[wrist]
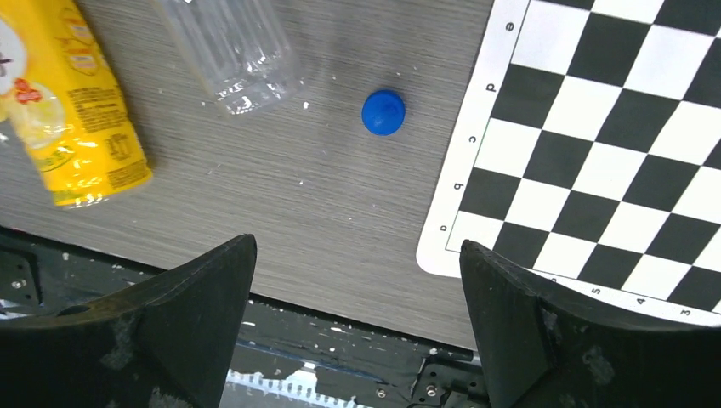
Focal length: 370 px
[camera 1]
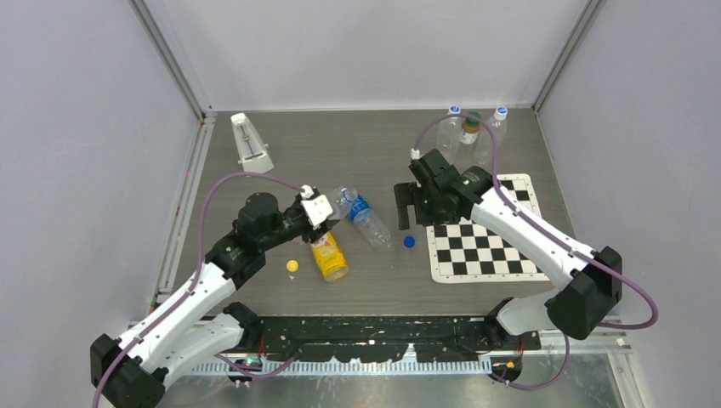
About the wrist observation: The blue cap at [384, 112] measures 1.2 inches across.
